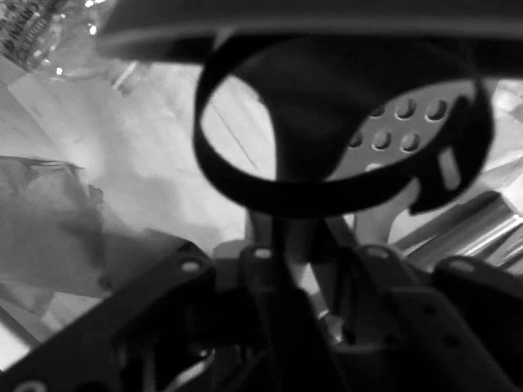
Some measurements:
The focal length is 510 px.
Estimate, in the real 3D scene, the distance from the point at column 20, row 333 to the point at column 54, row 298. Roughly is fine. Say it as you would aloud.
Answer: Twelve centimetres
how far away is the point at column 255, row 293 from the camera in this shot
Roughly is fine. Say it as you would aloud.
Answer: Eleven centimetres
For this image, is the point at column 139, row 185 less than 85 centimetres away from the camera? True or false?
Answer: True
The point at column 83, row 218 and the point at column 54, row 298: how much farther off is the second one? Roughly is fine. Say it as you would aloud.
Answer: Six centimetres
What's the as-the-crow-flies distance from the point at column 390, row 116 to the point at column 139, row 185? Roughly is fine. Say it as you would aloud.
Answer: Eighteen centimetres
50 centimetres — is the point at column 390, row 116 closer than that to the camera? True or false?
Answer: True
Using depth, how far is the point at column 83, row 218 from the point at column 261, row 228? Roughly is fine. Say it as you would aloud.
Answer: Twenty-eight centimetres
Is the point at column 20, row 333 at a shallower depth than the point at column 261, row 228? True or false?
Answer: False
